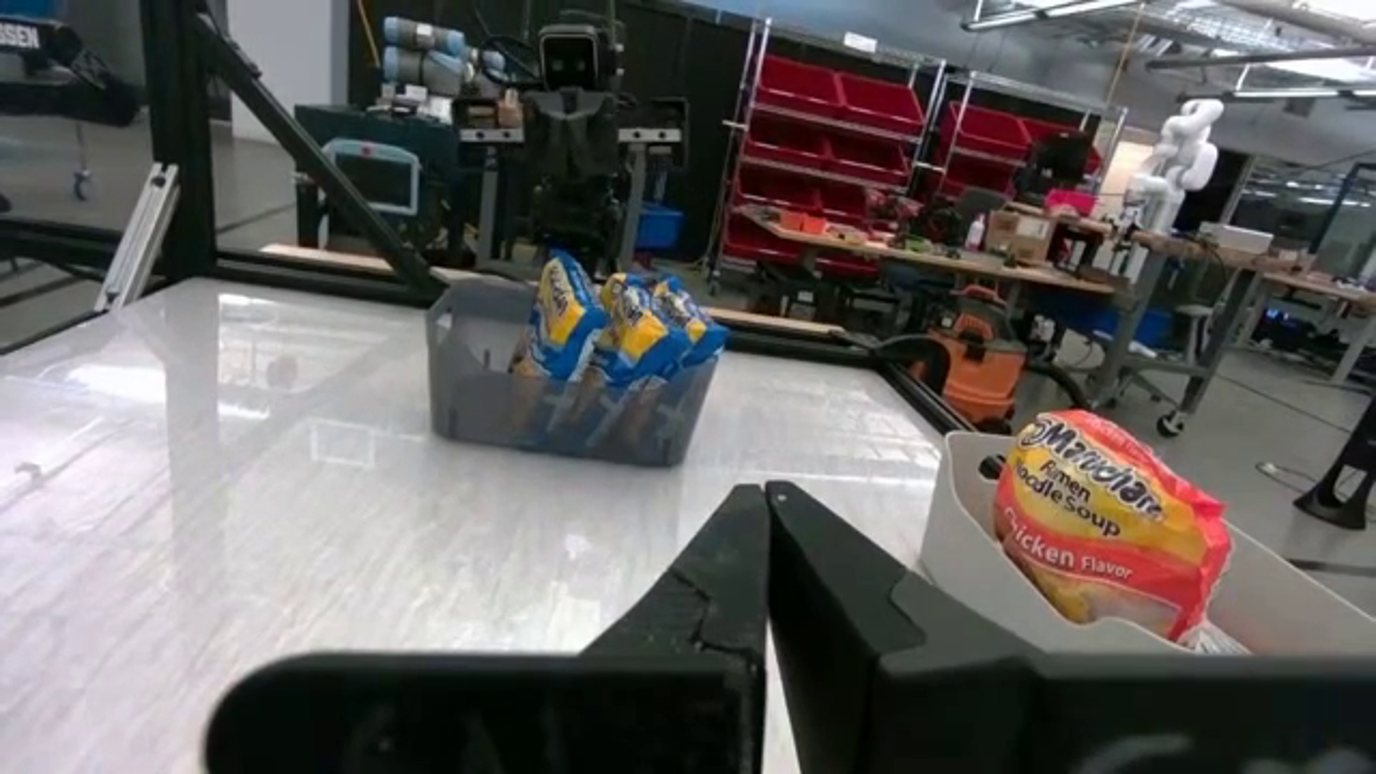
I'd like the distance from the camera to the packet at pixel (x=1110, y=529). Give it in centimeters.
30.5
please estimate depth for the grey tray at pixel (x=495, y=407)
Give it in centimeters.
44.8
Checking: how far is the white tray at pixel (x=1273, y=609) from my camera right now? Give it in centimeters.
35.3
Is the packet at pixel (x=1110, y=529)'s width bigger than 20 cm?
No.
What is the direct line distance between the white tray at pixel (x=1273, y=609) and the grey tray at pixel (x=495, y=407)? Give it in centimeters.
44.8
